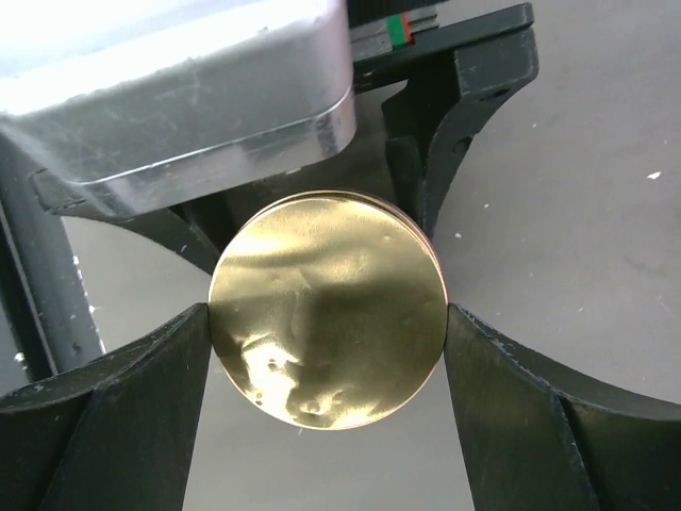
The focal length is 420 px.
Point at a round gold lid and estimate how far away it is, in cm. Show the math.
Position in the image: (327, 302)
Edge pixels: (327, 191), (327, 429)
Span in the image = 429 - 191 = 238 px
Physical span ~ 8.3 cm
Distance from the camera = focal length * physical span / span in the image = 420 * 8.3 / 238 = 14.6 cm
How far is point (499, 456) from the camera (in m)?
0.097
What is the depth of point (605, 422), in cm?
5.9
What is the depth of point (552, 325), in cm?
22.5
